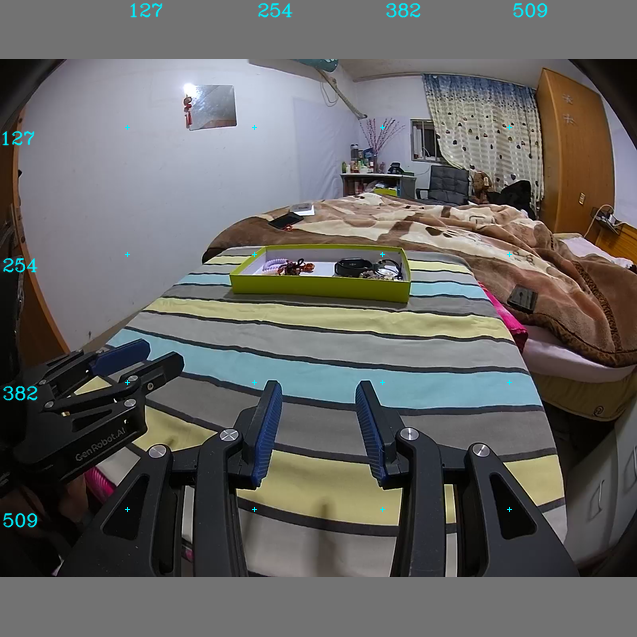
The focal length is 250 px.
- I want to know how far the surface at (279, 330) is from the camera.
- 295 mm
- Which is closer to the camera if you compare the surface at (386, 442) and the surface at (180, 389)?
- The surface at (386, 442)
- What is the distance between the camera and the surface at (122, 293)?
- 1188 mm
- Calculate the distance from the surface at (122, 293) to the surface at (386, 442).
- 1703 mm
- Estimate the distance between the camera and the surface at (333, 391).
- 214 mm
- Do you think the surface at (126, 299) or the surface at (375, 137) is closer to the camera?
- The surface at (126, 299)
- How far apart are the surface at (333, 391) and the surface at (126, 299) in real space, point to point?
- 1620 mm
